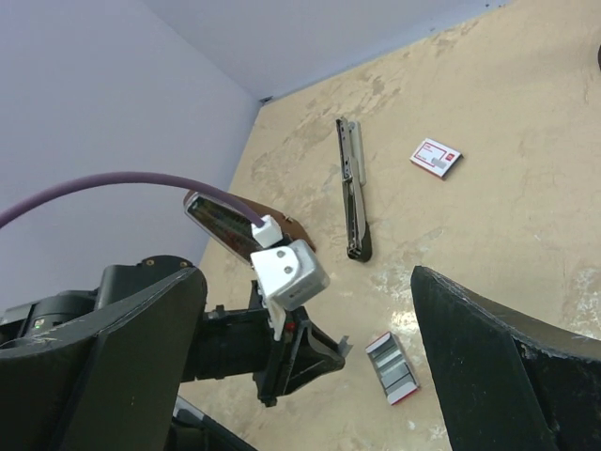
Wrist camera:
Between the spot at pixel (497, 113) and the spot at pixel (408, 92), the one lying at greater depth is the spot at pixel (408, 92).
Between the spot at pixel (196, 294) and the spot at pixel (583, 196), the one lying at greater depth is the spot at pixel (583, 196).
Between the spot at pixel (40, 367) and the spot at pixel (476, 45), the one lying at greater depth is the spot at pixel (476, 45).
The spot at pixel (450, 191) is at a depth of 18.6 in.
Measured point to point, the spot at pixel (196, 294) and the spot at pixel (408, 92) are 22.2 in apart.
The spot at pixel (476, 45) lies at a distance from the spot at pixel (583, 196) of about 11.9 in.
